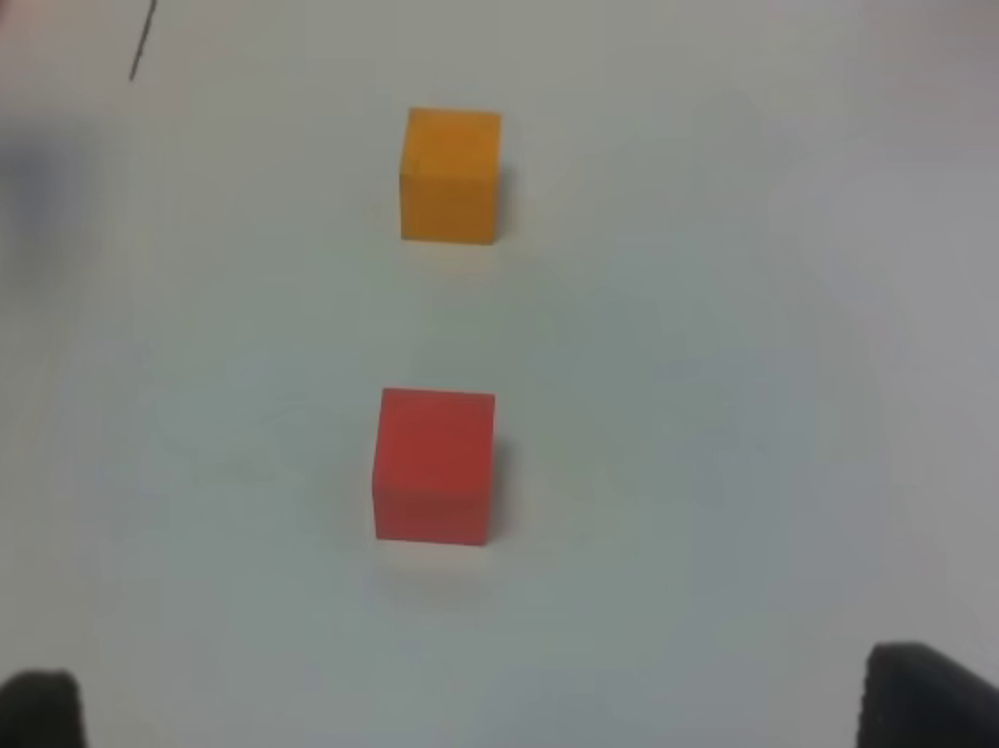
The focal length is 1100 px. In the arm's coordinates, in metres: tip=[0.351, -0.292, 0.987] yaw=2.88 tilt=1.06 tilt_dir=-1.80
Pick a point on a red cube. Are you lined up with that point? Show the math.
Red cube: pixel (436, 465)
Spot straight below the gripper: below the picture
Offset right in the picture ≈ 0.000 m
Offset up in the picture ≈ 0.168 m
Picture right, in the arm's axes = (cos(yaw), sin(yaw)) = (cos(2.88), sin(2.88)) = (-0.966, 0.259)
Picture up, in the arm's axes = (-sin(yaw), cos(yaw)) = (-0.259, -0.966)
Move = offset right * picture right + offset up * picture up = 0.000 * (-0.966, 0.259) + 0.168 * (-0.259, -0.966) = (-0.044, -0.162) m
Target = tip + move = (0.351, -0.292) + (-0.044, -0.162) = (0.307, -0.454) m
Distance to move = sqrt((-0.044)^2 + (-0.162)^2) = 0.168 m
Lined up (within 0.02 m)? 0.168 >= 0.02, so no
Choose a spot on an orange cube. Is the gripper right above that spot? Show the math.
Orange cube: pixel (450, 174)
Spot straight below the gripper: below the picture
Offset right in the picture ≈ 0.009 m
Offset up in the picture ≈ 0.310 m
Picture right, in the arm's axes = (cos(yaw), sin(yaw)) = (cos(2.88), sin(2.88)) = (-0.966, 0.259)
Picture up, in the arm's axes = (-sin(yaw), cos(yaw)) = (-0.259, -0.966)
Move = offset right * picture right + offset up * picture up = 0.009 * (-0.966, 0.259) + 0.310 * (-0.259, -0.966) = (-0.089, -0.297) m
Target = tip + move = (0.351, -0.292) + (-0.089, -0.297) = (0.262, -0.589) m
Distance to move = sqrt((-0.089)^2 + (-0.297)^2) = 0.310 m
Lined up (within 0.02 m)? 0.310 >= 0.02, so no
